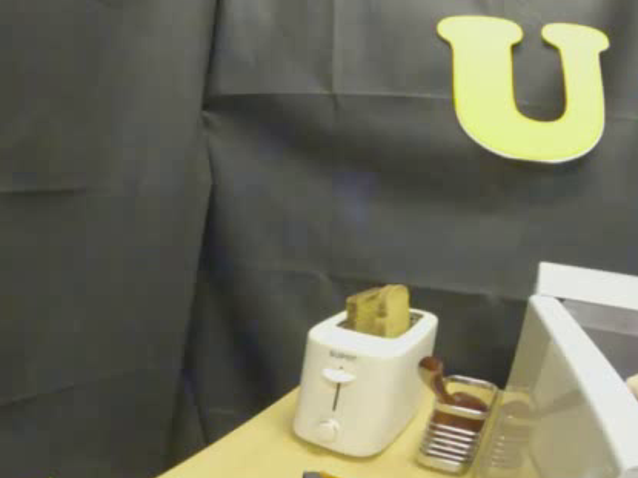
the small jar at (457, 424) range from camera - 55.5 cm
the white toaster at (360, 383) depth from viewpoint - 55.7 cm
the spot at (277, 386) camera distance - 104.3 cm
